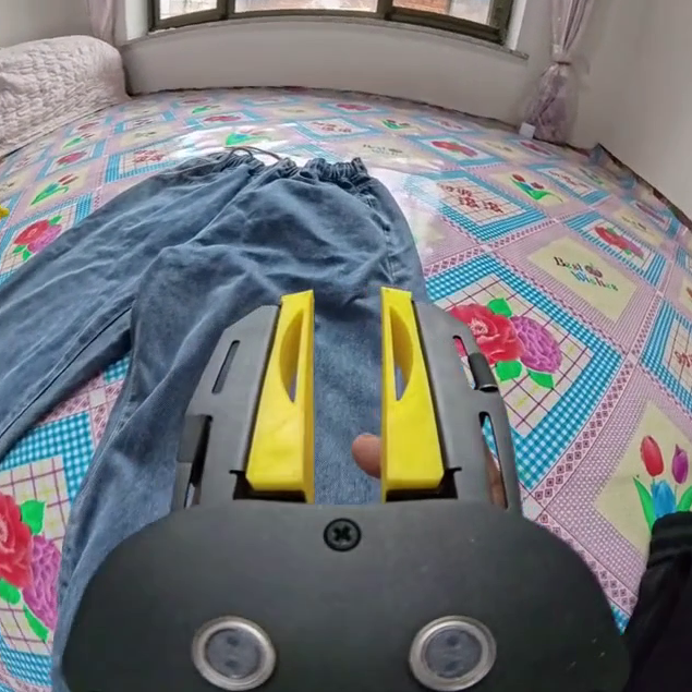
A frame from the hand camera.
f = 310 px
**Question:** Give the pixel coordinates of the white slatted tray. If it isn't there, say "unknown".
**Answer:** unknown

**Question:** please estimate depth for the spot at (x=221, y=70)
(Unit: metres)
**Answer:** 1.054 m

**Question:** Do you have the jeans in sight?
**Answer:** yes

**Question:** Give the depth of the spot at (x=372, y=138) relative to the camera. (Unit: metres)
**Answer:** 0.670 m

